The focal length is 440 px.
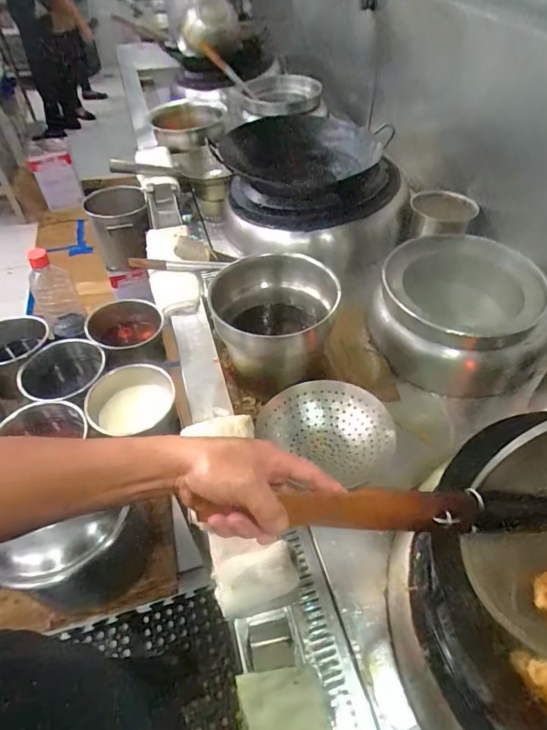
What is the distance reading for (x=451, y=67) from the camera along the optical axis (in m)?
1.29

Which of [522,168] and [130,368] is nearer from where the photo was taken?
[130,368]

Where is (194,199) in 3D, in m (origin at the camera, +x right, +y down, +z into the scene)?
(-0.268, -0.557, 1.475)

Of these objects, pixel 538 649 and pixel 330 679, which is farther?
pixel 330 679

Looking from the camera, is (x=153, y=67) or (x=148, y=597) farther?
(x=153, y=67)

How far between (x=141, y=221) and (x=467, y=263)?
1.11 metres

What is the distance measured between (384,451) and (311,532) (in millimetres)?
181

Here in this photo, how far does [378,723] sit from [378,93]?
1.68 meters

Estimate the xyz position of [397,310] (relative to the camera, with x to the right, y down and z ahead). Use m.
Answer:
(0.251, -0.110, 0.888)

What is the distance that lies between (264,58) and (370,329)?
163.1 cm

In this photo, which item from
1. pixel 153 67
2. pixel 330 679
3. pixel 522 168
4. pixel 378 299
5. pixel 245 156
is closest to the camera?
pixel 330 679

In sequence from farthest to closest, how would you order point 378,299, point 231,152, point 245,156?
point 231,152 → point 245,156 → point 378,299

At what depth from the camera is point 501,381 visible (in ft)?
2.86

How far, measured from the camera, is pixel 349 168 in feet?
4.20

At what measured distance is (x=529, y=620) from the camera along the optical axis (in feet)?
1.52

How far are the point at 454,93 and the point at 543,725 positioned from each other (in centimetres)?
152.3

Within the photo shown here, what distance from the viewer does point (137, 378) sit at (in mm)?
834

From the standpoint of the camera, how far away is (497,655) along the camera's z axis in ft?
1.55

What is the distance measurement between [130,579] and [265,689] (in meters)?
0.77

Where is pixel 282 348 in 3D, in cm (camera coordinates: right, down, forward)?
(1.5, -2.8, 75.2)

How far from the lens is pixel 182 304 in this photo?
3.295 feet

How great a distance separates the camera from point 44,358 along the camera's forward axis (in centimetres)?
91.8

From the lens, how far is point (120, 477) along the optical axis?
1.292ft
